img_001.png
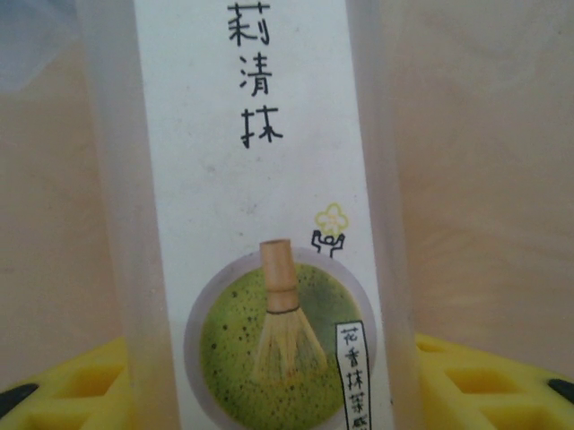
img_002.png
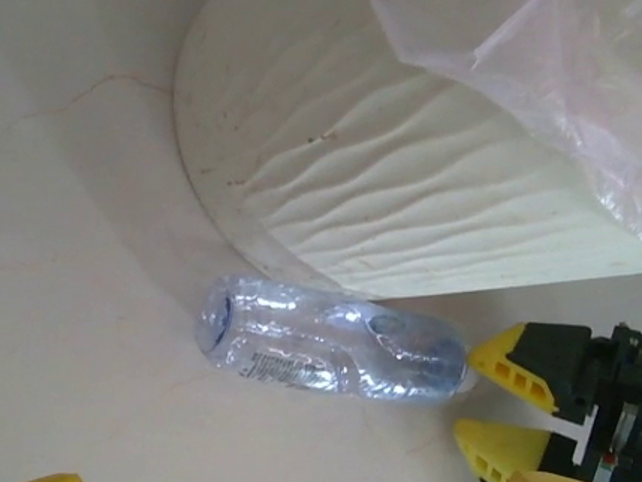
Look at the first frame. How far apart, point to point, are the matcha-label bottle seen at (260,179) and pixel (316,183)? 1.0 cm.
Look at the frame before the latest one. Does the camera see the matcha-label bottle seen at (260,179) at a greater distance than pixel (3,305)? No.
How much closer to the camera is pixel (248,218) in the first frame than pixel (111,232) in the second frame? 23.3 cm.
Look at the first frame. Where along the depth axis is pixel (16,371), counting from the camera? 14.2 cm.
